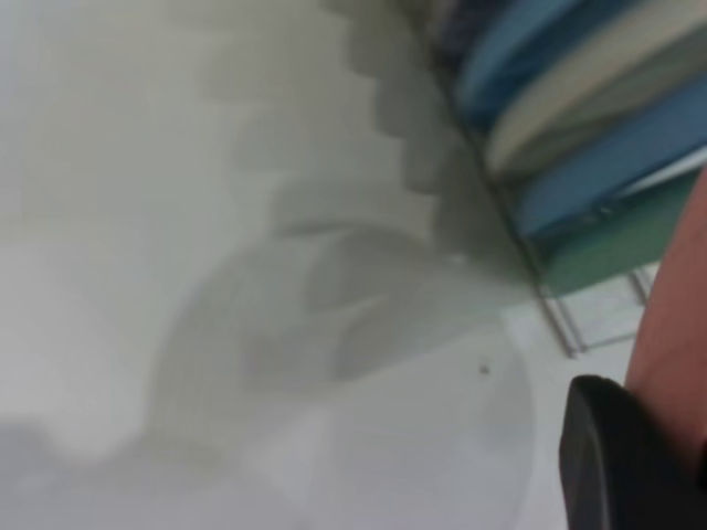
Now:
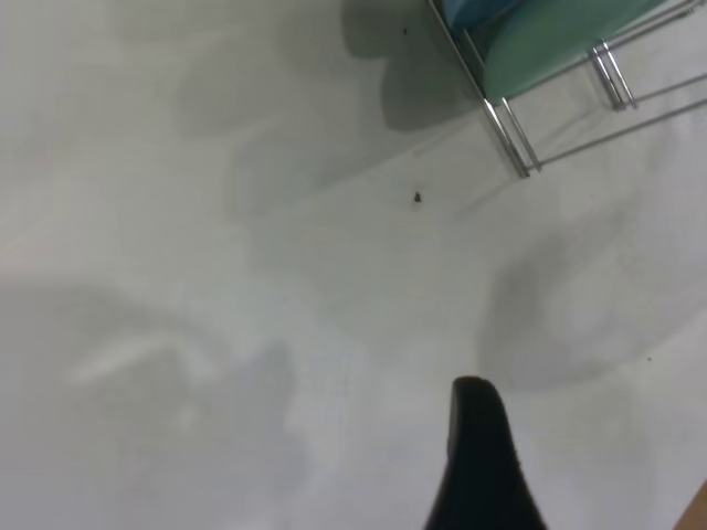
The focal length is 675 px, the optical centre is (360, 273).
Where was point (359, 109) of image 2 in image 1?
[440, 293]
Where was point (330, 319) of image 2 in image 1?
[412, 474]
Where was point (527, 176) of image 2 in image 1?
[575, 357]
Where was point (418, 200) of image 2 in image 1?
[485, 372]
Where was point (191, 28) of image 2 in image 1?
[318, 224]
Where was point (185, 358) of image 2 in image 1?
[292, 501]
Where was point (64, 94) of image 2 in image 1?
[222, 271]
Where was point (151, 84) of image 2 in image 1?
[286, 266]
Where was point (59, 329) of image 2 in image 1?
[197, 467]
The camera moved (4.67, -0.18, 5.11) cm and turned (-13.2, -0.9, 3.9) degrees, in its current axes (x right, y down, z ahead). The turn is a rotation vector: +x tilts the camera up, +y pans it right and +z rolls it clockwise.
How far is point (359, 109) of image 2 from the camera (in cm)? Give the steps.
In image 1: (440, 293)
Lens distortion: small
Corrected for the turn = (440, 293) rotated by (13.2, 0.9, -3.9) degrees = (448, 130)
Parallax in x = 448 − 359 = 89 px
Pixels from centre = 448 − 360 = 88 px
Depth = (focal length × move right − pixels from centre × move ahead) ÷ parallax = (675 × 4.67 − 88 × 5.11) ÷ 89 = (3152.25 − 449.68) ÷ 89 = 2702.57 ÷ 89 = 30.4 cm
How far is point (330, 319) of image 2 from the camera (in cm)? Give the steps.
In image 1: (412, 474)
Lens distortion: small
Corrected for the turn = (412, 474) rotated by (13.2, 0.9, -3.9) degrees = (428, 309)
Parallax in x = 428 − 330 = 98 px
Pixels from centre = 428 − 360 = 68 px
Depth = (focal length × move right − pixels from centre × move ahead) ÷ parallax = (675 × 4.67 − 68 × 5.11) ÷ 98 = (3152.25 − 347.48) ÷ 98 = 2804.77 ÷ 98 = 28.6 cm
